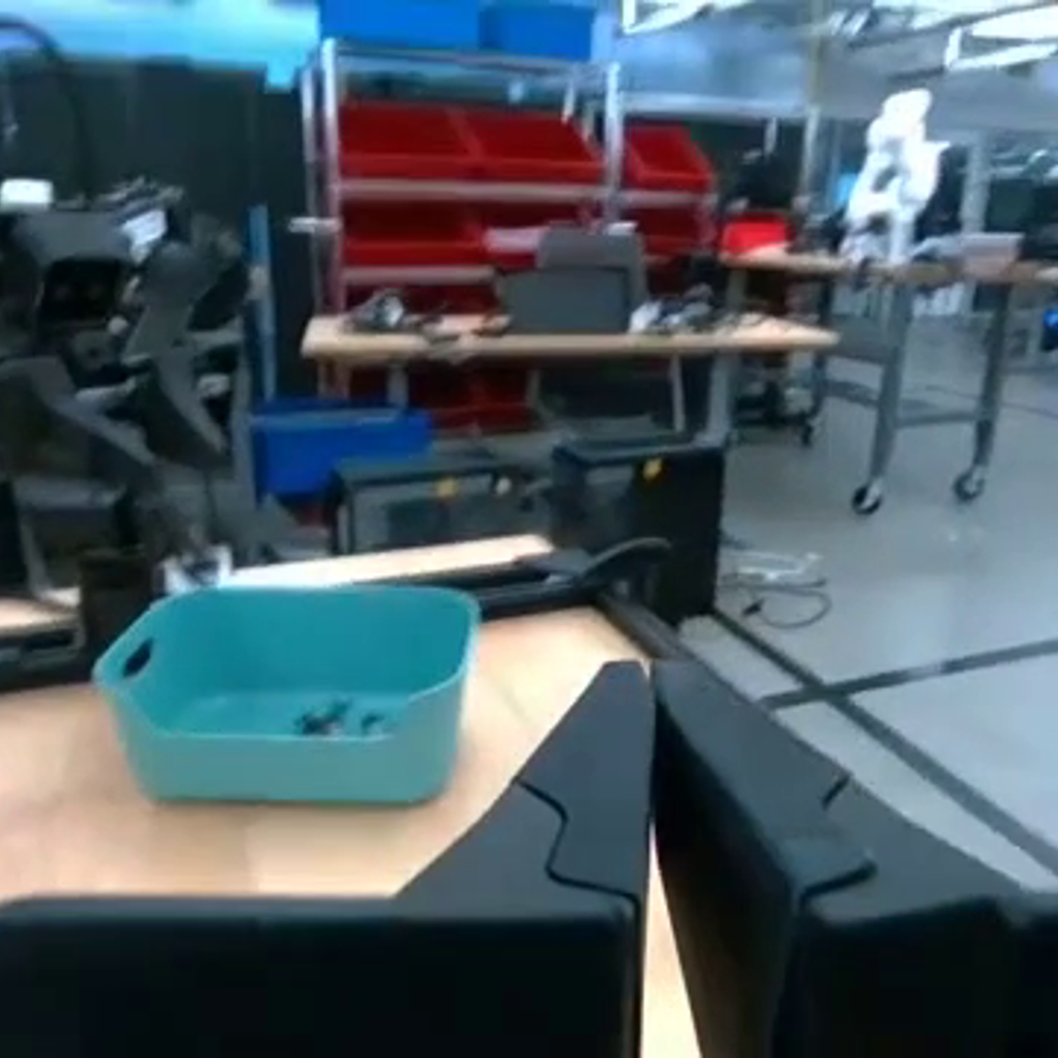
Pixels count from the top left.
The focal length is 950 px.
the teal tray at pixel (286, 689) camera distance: 64.1 cm
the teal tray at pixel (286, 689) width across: 19.0 cm
